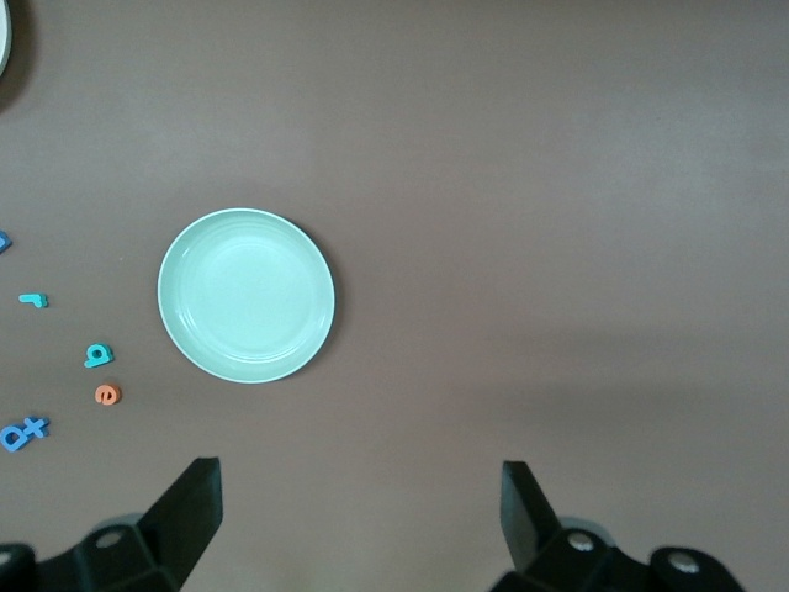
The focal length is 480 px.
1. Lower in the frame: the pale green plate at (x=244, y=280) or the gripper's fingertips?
the gripper's fingertips
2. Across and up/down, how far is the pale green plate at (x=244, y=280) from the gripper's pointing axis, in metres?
left 0.162m / up 0.035m
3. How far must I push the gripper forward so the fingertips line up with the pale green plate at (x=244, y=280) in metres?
0.393m
